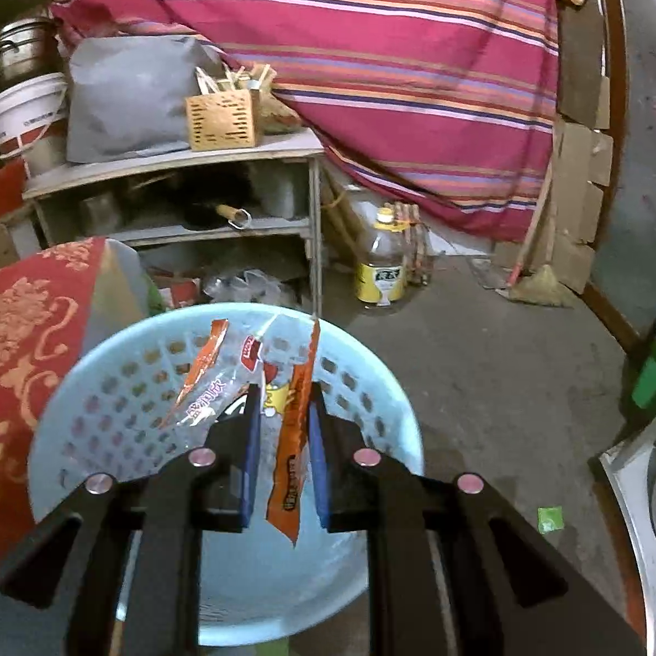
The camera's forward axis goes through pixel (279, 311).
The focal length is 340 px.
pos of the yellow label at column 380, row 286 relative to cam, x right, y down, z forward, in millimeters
(293, -51, 992)
